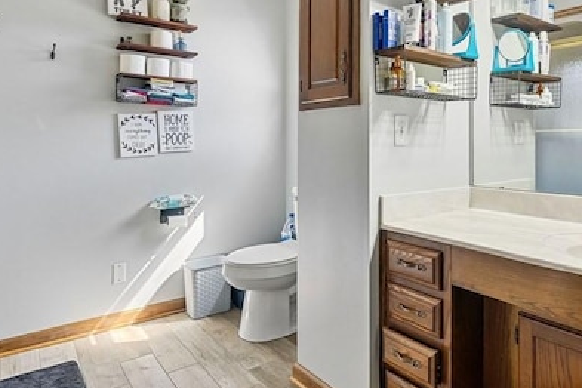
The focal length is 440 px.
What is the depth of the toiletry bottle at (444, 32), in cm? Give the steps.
Endpoints: (445, 4), (444, 53)
Physical size ≈ 20.4 cm
Size in the image = √((445 - 444)² + (53 - 4)²) = 49 px
Depth = focal length · physical size / size in the image = 440 · 20.4 / 49 = 183.2 cm
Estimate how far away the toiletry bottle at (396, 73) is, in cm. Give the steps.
Endpoints: (396, 56), (398, 90)
Physical size ≈ 13.3 cm
Size in the image = √((398 - 396)² + (90 - 56)²) = 34 px
Depth = focal length · physical size / size in the image = 440 · 13.3 / 34 = 172.1 cm
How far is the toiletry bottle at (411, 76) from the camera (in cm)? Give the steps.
Endpoints: (410, 62), (411, 91)
Physical size ≈ 11.6 cm
Size in the image = √((411 - 410)² + (91 - 62)²) = 29 px
Depth = focal length · physical size / size in the image = 440 · 11.6 / 29 = 176.0 cm
